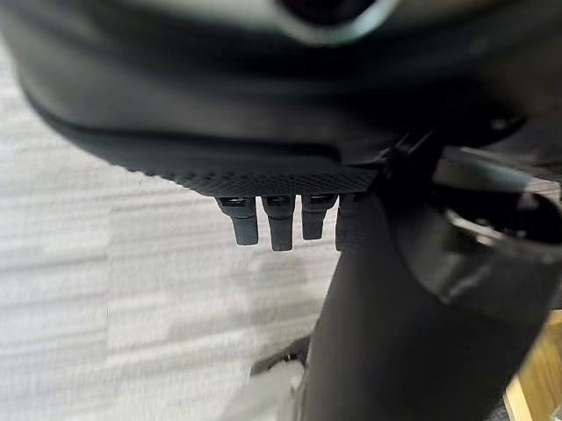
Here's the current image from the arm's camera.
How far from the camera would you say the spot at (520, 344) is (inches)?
2.1 in
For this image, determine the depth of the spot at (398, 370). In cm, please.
6.3 cm
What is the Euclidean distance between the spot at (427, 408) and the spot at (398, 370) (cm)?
1.2 cm
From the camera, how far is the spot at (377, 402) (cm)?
7.2 cm
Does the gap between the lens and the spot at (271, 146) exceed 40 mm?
yes
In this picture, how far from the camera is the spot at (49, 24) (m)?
0.041 m
